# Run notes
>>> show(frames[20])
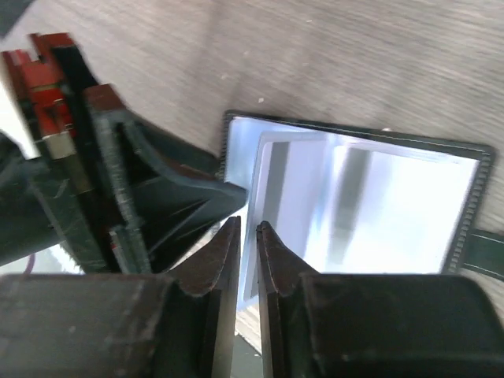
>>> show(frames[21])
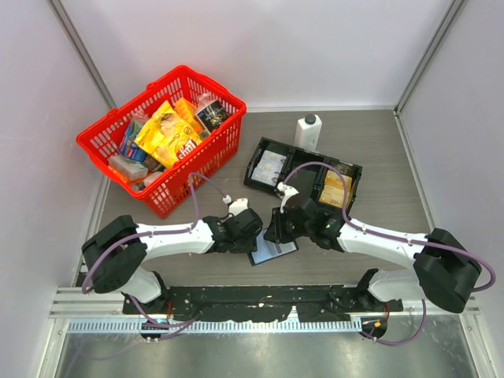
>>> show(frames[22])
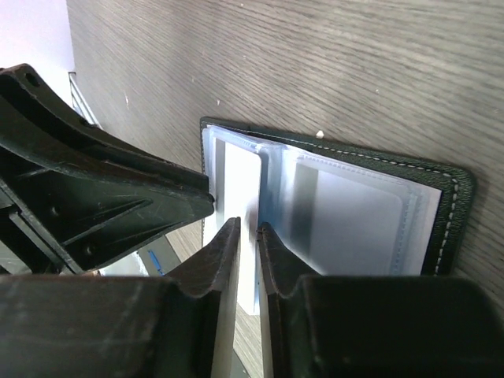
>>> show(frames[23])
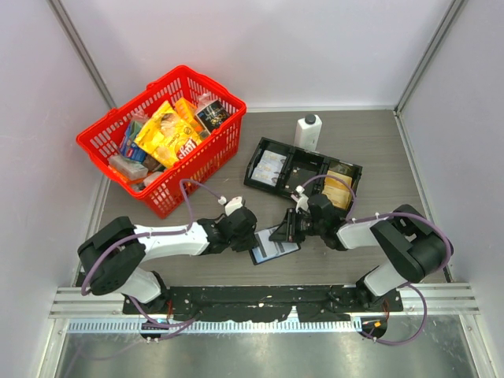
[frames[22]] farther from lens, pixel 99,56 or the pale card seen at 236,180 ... pixel 99,56
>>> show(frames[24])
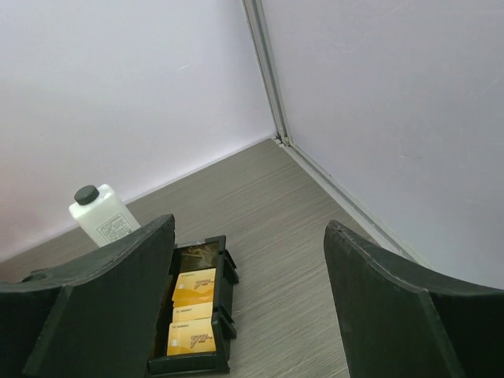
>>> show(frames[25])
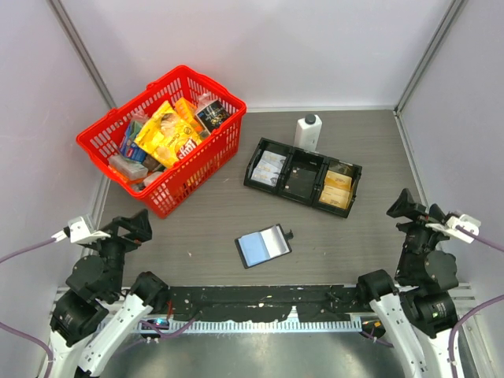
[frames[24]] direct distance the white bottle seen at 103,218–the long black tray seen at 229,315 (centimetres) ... 26.2
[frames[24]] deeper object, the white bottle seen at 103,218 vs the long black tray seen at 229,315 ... white bottle
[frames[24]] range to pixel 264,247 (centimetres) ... 52.8
